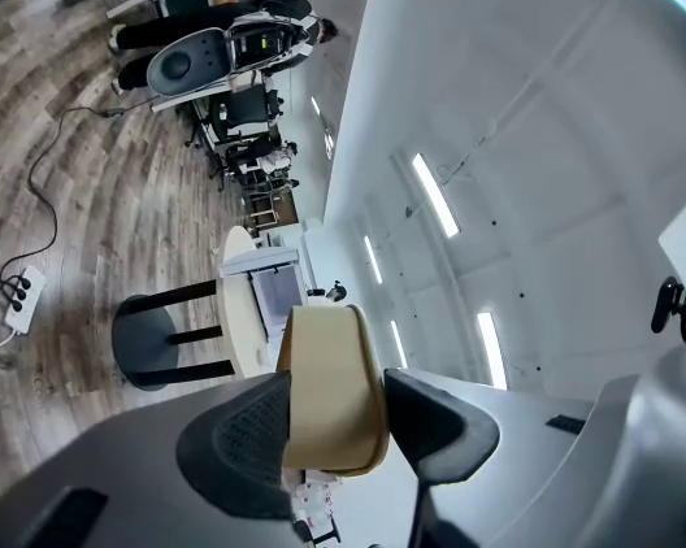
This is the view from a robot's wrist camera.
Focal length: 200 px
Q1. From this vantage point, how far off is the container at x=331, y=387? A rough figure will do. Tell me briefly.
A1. Maybe 0.1 m.

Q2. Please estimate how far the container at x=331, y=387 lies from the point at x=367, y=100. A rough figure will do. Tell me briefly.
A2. About 3.5 m.

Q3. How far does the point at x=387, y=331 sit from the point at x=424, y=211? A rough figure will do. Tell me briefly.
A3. 3.4 m

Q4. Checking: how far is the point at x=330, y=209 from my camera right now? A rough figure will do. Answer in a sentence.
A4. The depth is 5.1 m.

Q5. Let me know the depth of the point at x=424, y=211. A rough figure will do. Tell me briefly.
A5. Somewhere near 3.3 m.

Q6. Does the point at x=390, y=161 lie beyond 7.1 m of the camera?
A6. No

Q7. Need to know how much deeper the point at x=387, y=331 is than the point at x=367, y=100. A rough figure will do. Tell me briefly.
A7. About 3.0 m further away.

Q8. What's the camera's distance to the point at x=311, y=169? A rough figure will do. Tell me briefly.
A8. About 4.7 m.

